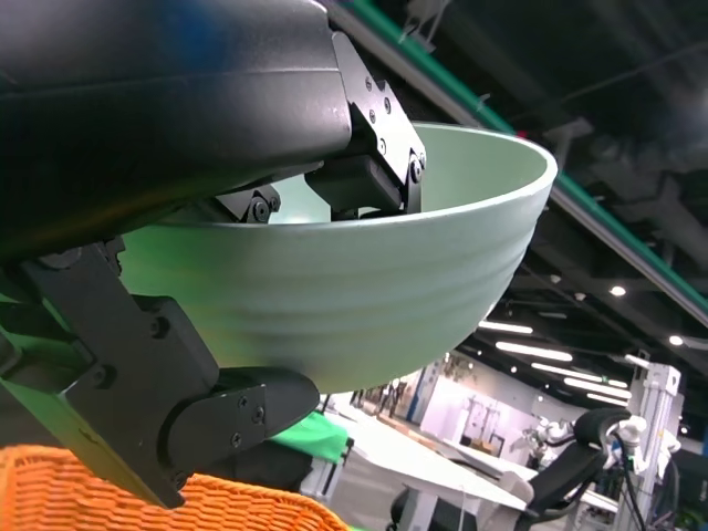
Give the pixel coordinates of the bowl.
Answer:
(366, 300)

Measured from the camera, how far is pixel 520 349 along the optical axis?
18.282 feet

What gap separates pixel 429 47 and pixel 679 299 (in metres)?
3.687

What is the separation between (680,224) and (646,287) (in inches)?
41.56

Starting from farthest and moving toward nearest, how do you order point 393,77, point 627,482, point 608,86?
point 393,77 > point 608,86 > point 627,482

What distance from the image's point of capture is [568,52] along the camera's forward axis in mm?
2796

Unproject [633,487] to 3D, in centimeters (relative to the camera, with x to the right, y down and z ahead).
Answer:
(136.9, 111.3, 214.8)

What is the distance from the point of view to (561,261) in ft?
15.736

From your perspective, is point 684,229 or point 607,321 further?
point 607,321

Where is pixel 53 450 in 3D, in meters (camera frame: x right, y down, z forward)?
(-0.236, 0.142, 0.328)

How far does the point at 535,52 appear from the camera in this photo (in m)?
2.888

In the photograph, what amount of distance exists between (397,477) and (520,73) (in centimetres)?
300.4

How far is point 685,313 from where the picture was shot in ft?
16.370

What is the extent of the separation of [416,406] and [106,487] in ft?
15.606

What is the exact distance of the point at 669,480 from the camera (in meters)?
2.266

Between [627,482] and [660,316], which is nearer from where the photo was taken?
[627,482]

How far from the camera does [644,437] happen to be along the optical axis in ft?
7.250

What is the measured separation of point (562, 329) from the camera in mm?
5869
